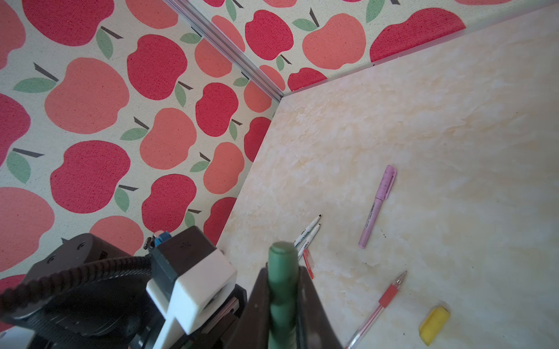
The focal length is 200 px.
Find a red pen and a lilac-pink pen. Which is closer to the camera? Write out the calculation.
Red pen: pixel (391, 291), depth ≈ 26.2 cm
Lilac-pink pen: pixel (389, 176), depth ≈ 32.5 cm
Comparison: 26.2 < 32.5
Answer: red pen
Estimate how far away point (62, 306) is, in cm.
13.5
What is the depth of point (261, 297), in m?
0.07
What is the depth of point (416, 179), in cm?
30.3
